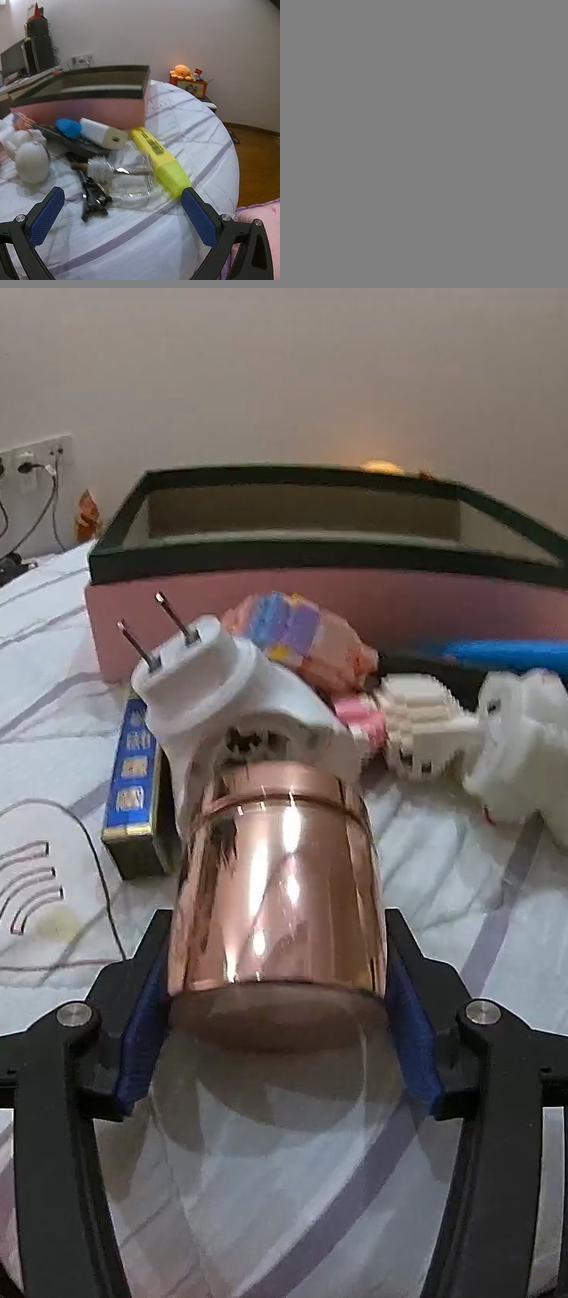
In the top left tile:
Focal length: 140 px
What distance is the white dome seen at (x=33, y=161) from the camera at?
105 millimeters
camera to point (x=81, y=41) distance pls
1026 millimeters
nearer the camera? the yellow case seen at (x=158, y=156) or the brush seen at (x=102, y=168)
The brush
